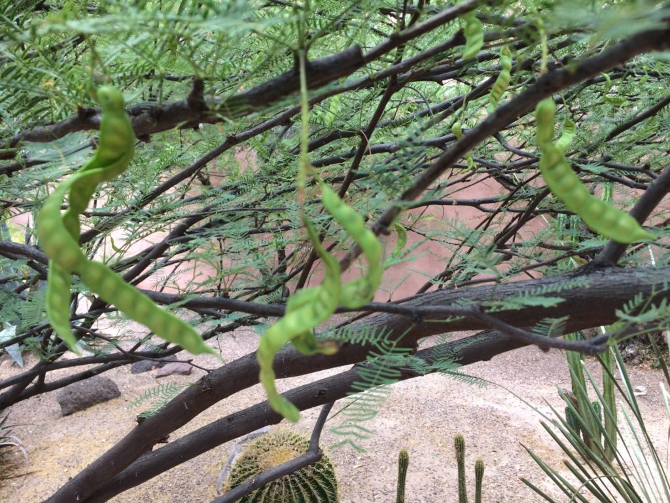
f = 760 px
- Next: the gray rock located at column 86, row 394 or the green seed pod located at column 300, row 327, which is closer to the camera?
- the green seed pod
